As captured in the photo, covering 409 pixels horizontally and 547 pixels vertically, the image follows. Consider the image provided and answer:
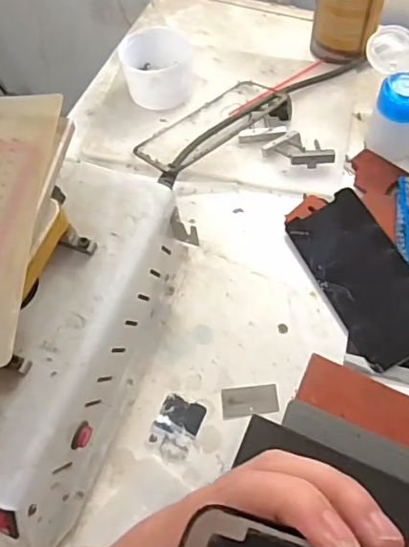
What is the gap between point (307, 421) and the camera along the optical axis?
0.373 meters

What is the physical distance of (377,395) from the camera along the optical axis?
38.5 cm

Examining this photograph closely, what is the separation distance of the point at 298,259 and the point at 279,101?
0.153 metres

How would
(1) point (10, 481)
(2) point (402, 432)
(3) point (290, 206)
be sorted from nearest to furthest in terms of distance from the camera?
(1) point (10, 481), (2) point (402, 432), (3) point (290, 206)

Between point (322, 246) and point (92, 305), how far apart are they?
0.621ft

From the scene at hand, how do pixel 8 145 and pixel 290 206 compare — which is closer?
pixel 8 145

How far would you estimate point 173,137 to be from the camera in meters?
0.494

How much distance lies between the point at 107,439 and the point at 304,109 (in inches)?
13.03

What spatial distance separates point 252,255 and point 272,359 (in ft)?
0.285

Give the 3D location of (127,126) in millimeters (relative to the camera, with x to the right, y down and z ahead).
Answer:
(-73, -138, 501)

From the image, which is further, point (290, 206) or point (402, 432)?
point (290, 206)

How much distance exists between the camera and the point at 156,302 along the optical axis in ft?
1.402

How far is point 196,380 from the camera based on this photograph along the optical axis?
399 millimetres

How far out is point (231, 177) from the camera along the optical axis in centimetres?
47.8

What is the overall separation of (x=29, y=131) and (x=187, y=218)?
0.174 m

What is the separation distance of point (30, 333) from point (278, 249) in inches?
8.04

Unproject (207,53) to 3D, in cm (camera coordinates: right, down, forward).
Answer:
(0.3, -22.7, 54.4)

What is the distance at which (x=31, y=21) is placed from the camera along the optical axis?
94.9cm

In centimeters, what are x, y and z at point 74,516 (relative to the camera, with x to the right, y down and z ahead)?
(-8.0, 15.0, 36.3)

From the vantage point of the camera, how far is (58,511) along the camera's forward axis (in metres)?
0.359

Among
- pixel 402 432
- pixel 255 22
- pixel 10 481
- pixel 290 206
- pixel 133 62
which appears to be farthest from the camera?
pixel 255 22

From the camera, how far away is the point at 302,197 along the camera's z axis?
0.462 m

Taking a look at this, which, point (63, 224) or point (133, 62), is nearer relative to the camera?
point (63, 224)
